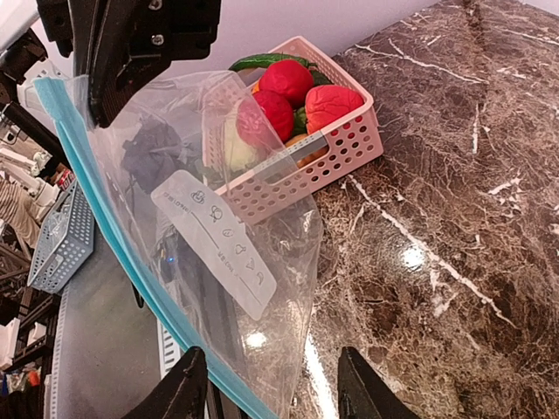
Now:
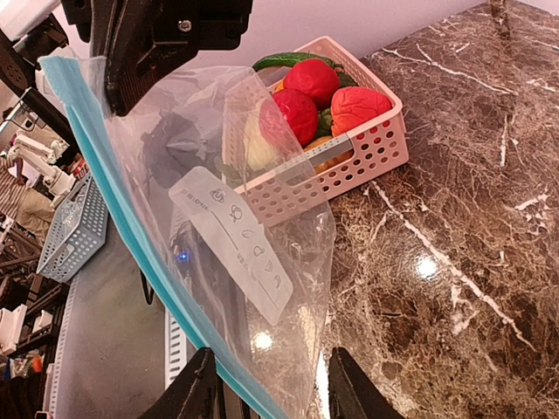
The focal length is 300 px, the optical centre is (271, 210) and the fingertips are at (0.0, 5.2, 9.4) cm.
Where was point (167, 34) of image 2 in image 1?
[142, 48]
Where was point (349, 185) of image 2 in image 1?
[327, 180]
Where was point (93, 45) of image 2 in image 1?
[75, 65]
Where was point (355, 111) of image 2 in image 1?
[327, 108]
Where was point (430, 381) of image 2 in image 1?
[415, 362]
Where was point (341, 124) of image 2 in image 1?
[314, 122]
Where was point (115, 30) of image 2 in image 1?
[95, 50]
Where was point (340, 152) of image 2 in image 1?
[315, 148]
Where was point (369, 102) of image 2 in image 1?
[341, 99]
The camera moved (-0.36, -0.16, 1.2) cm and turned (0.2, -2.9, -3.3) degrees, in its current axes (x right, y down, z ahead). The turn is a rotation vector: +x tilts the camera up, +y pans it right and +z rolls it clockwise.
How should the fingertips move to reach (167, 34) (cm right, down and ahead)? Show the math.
Match in image 1: (142, 48)
Lens distortion: significant, but it mostly cancels in the depth
Corrected for the turn = (142, 48) rotated by (-0.2, 2.9, 3.3) degrees = (169, 46)
Disparity in y = 46 - 34 = 12 px
Pixels from centre = 46 - 210 = -164 px
Depth = (focal length * move down - pixels from centre * move ahead) / disparity = (300 * (-0.16) - (-164) * 1.2) / 12 = (-48 - (-196.8)) / 12 = 148.8 / 12 = 12.4 cm
Right of the camera: about -5.1 cm
Down from the camera: about -8.7 cm
From the fingertips = (right, down, depth) - fingertips = (-5.1, -8.7, 12.4) - (0.0, 5.2, 9.4) = (-5.1, -13.9, 3.0) cm
Between the fingers? no
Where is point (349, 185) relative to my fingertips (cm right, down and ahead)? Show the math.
Match in image 1: (327, 180)
Lens distortion: small
Corrected for the turn = (327, 180) rotated by (-0.2, 2.9, 3.3) degrees = (344, 184)
Disparity in x = 344 - 349 = -5 px, too small to triangulate
Depth by eye: about 33.0 cm
Right of the camera: about 8.9 cm
Down from the camera: about -2.8 cm
From the fingertips = (right, down, depth) - fingertips = (8.9, -2.8, 33.0) - (0.0, 5.2, 9.4) = (8.9, -8.0, 23.6) cm
Between the fingers? no
